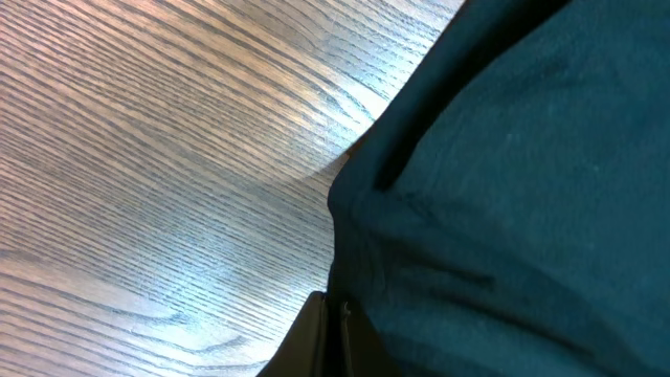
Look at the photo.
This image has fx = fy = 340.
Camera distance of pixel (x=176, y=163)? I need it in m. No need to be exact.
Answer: 0.18 metres
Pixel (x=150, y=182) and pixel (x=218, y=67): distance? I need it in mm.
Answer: 70 millimetres
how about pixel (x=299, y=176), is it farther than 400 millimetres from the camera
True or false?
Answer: false
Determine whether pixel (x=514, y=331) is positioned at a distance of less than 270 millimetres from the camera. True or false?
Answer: true
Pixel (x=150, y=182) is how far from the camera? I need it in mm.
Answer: 179 millimetres
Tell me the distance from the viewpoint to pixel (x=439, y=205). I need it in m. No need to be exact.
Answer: 0.18 metres
